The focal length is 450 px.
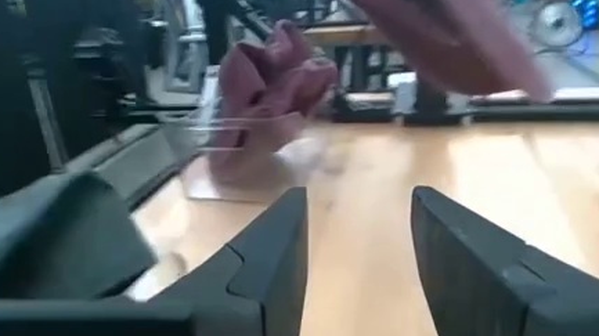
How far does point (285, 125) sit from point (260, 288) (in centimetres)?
44.7

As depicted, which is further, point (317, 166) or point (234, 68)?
point (317, 166)

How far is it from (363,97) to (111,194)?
0.674 meters

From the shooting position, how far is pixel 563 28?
3.708 meters

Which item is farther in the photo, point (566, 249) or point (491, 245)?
point (566, 249)

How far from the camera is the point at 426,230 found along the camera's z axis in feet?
0.308

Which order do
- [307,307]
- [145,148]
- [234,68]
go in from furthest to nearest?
[145,148], [234,68], [307,307]

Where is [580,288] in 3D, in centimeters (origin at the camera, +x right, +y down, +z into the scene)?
(3.8, 1.6, 6.1)

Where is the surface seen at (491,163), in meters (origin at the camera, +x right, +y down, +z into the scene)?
(0.250, -0.006, 0.575)

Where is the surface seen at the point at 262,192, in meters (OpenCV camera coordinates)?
(-0.045, 0.030, 0.556)

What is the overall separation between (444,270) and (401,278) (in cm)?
31.1

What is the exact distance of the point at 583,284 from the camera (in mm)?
62

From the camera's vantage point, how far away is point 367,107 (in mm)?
776

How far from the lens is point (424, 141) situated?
0.665 metres

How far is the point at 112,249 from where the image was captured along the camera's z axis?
19.0 centimetres

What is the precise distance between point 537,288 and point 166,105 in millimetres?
923

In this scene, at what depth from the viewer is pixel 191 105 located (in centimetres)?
89.5

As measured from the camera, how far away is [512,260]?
0.068 meters

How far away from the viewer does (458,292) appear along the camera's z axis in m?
0.079

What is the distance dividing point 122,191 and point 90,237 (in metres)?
0.433

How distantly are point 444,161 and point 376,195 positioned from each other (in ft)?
0.451

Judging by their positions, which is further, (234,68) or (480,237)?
(234,68)

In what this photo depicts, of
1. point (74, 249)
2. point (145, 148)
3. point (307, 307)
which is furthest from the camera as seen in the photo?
point (145, 148)
